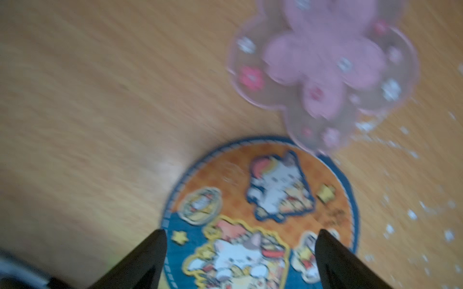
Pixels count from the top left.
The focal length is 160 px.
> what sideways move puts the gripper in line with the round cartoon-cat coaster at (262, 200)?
Right: 2.6 cm
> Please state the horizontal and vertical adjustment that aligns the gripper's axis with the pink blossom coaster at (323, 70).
Right: 7.5 cm, up: 7.9 cm
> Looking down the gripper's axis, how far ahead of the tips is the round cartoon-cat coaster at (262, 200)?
4.4 cm
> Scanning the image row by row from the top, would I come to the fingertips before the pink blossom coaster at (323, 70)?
No
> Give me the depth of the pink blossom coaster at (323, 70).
13.4 cm
